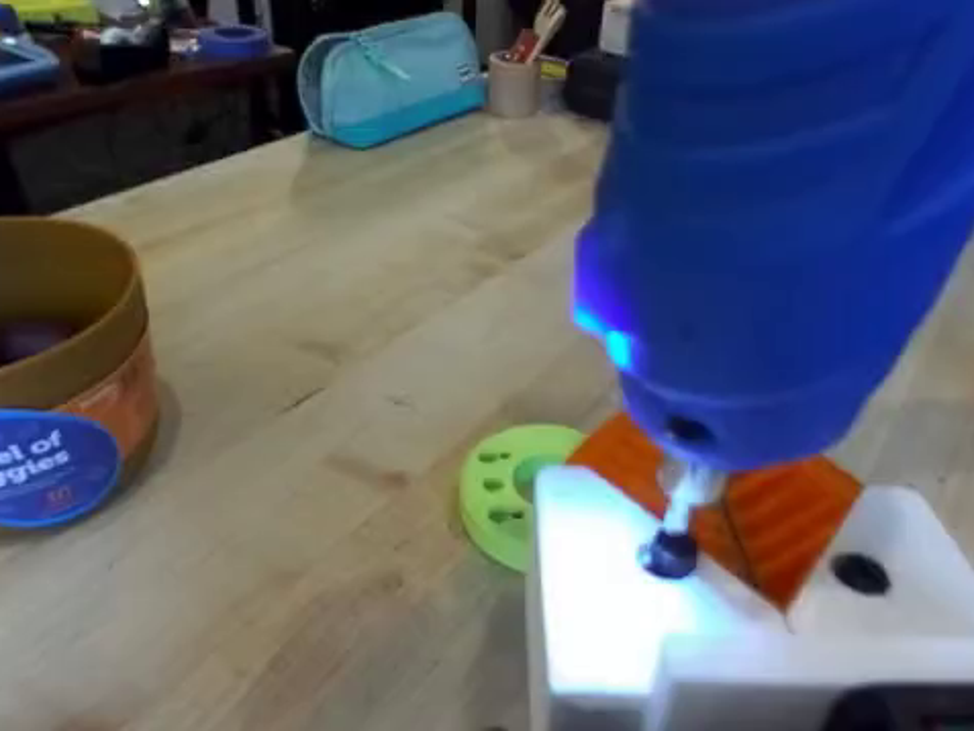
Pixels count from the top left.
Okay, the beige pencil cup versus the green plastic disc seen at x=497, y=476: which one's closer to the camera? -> Should be the green plastic disc.
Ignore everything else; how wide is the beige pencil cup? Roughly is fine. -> Somewhere near 6 cm.
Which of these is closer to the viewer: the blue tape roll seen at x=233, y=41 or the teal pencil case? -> The closer one is the teal pencil case.
